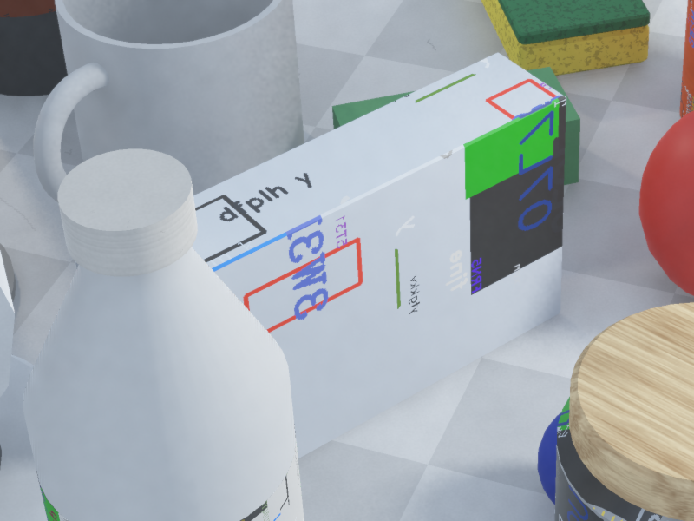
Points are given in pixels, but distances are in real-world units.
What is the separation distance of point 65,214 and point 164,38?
37.5cm

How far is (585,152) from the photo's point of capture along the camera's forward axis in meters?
0.758

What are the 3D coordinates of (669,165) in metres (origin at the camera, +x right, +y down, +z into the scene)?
(0.111, -0.033, 0.652)

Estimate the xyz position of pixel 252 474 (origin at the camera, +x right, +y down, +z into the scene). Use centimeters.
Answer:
(-2.3, 5.1, 44.7)

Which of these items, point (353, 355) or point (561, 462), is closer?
point (561, 462)

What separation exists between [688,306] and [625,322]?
1.9cm

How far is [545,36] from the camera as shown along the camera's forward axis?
784 mm

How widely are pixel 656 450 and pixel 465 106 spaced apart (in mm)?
174

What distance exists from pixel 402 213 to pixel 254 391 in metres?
0.170

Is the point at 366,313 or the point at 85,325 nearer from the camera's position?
the point at 85,325

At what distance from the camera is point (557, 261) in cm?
66.6

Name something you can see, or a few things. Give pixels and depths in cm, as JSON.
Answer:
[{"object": "bottle", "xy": [155, 366], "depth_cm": 42.8}, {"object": "mug", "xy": [175, 87], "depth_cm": 69.3}]

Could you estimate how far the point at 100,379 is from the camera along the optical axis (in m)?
0.431

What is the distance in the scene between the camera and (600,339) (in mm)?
516

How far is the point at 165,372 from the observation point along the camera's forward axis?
1.408 feet

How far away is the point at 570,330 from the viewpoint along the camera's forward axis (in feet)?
2.221

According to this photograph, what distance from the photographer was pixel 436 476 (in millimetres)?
625
